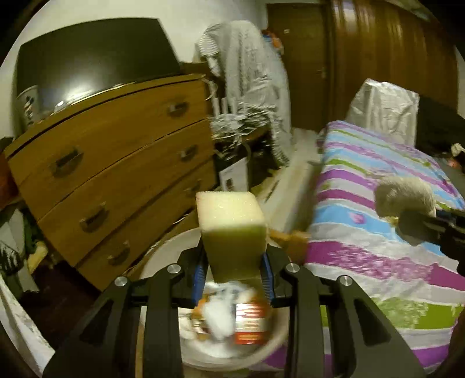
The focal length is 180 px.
Width of the pale yellow sponge block at (231, 218) please. I need it in meters. Roughly is fine. Return JSON.
=> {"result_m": 0.03}
The striped cover at (360, 155) to the pale yellow sponge block at (231, 218), how far (meters)? Roughly is fine. Return JSON.
=> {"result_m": 0.80}
What's the distance from my viewpoint to the pale yellow sponge block at (231, 218) (meters)? Roughly is fine. Return JSON.
=> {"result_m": 0.08}
